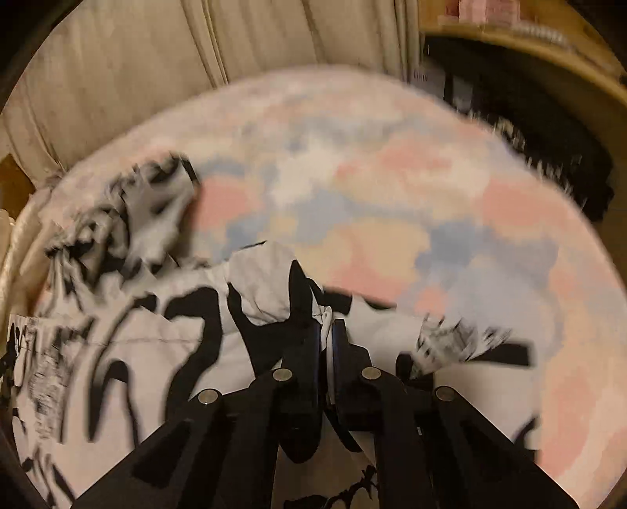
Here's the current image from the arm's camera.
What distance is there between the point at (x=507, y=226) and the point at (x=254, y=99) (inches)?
Approx. 26.3 in
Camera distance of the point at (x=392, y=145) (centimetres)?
Approx. 29.2 cm
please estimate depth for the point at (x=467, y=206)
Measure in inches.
Approx. 8.2 in
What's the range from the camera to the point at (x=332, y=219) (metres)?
Approx. 0.217 m
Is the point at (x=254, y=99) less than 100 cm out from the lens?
Yep
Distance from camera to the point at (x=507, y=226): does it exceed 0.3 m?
Nope
